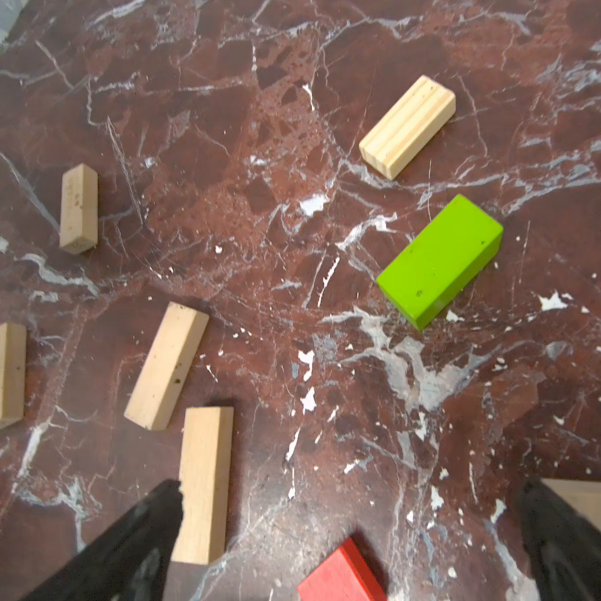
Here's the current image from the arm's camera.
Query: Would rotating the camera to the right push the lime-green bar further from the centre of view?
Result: No.
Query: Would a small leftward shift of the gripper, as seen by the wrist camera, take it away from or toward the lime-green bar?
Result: Away from.
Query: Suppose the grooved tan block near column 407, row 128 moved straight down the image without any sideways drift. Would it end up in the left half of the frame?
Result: No.
